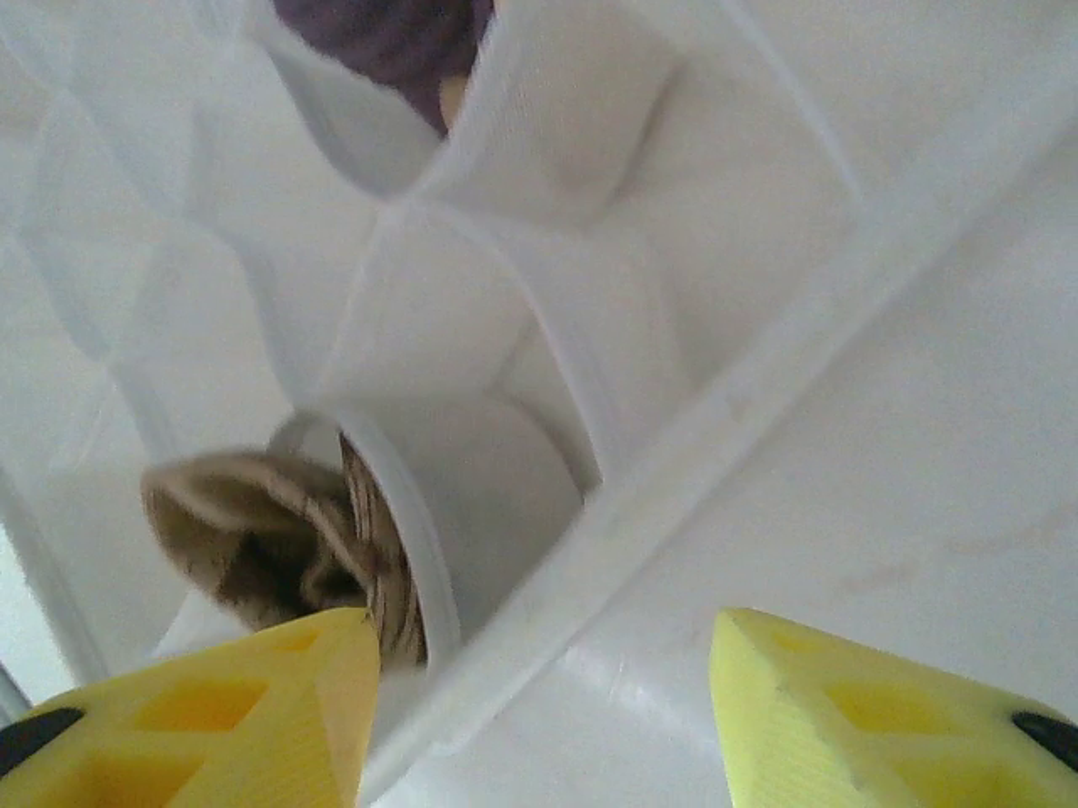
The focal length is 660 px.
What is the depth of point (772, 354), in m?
0.189
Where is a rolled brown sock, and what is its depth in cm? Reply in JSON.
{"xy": [253, 531], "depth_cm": 16.7}
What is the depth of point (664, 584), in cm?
21.4
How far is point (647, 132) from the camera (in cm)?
19.0
